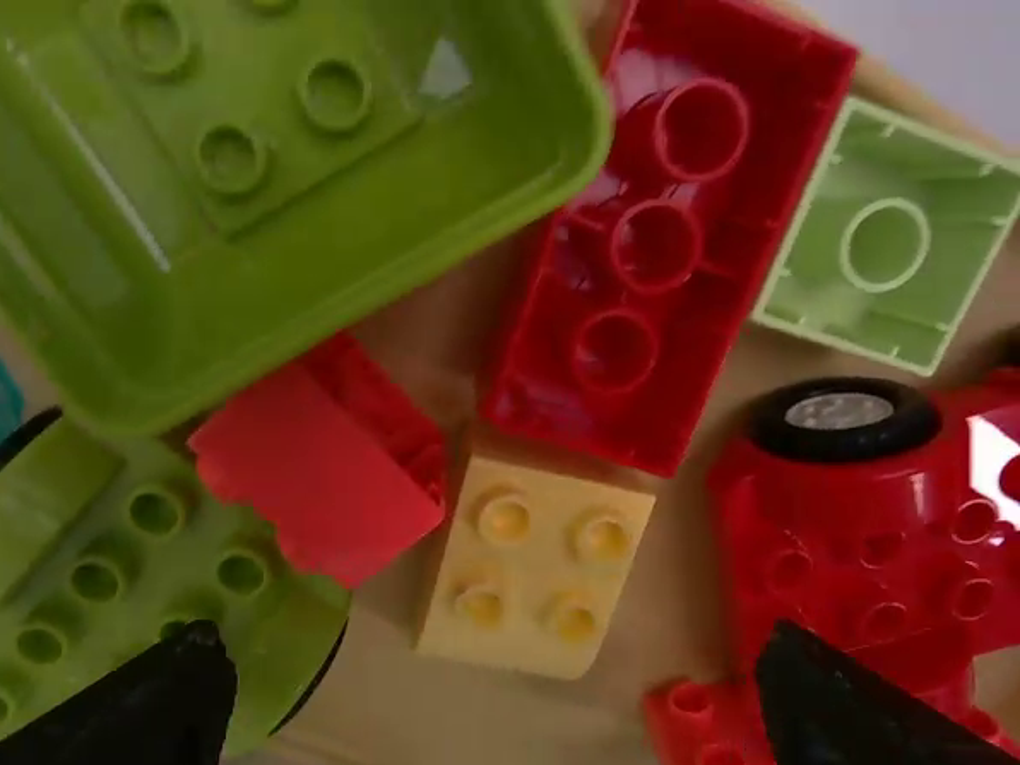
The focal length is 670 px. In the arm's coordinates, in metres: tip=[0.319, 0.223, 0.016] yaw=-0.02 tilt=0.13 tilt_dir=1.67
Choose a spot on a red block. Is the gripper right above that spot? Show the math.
Red block: at (644, 259)
Spot straight below the gripper: (492, 570)
Error right in the image: about 0.023 m
Error up in the image: about 0.053 m
Image right, in the arm's axes = (cos(yaw), sin(yaw)) = (cos(-0.02), sin(-0.02)) = (1.000, -0.020)
Image up, in the arm's axes = (-sin(yaw), cos(yaw)) = (0.020, 1.000)
Move = error right * image right + error up * image up = 0.023 * (1.000, -0.020) + 0.053 * (0.020, 1.000) = (0.024, 0.053) m
Goal = tip + move = (0.319, 0.223) + (0.024, 0.053) = (0.343, 0.276) m
Length of the move = sqrt(0.024^2 + 0.053^2) = 0.058 m
Lined up (within 0.02 m)? 0.058 >= 0.02, so no
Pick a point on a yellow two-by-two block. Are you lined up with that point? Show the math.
Yellow two-by-two block: at (534, 569)
Spot straight below the gripper: (492, 570)
Error right in the image: about 0.007 m
Error up in the image: about 0.000 m
Image right, in the arm's axes = (cos(yaw), sin(yaw)) = (cos(-0.02), sin(-0.02)) = (1.000, -0.020)
Image up, in the arm's axes = (-sin(yaw), cos(yaw)) = (0.020, 1.000)
Move = error right * image right + error up * image up = 0.007 * (1.000, -0.020) + 0.000 * (0.020, 1.000) = (0.007, 0.000) m
Goal = tip + move = (0.319, 0.223) + (0.007, 0.000) = (0.326, 0.223) m
Length of the move = sqrt(0.007^2 + 0.000^2) = 0.007 m
Lined up (within 0.02 m)? 0.007 < 0.02, so yes
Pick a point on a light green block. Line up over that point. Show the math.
Light green block: at (883, 240)
Spot straight below the gripper: (492, 570)
Error right in the image: about 0.059 m
Error up in the image: about 0.056 m
Image right, in the arm's axes = (cos(yaw), sin(yaw)) = (cos(-0.02), sin(-0.02)) = (1.000, -0.020)
Image up, in the arm's axes = (-sin(yaw), cos(yaw)) = (0.020, 1.000)
Move = error right * image right + error up * image up = 0.059 * (1.000, -0.020) + 0.056 * (0.020, 1.000) = (0.060, 0.055) m
Goal = tip + move = (0.319, 0.223) + (0.060, 0.055) = (0.379, 0.278) m
Length of the move = sqrt(0.060^2 + 0.055^2) = 0.081 m
Already lined up (within 0.02 m)? 0.081 >= 0.02, so no
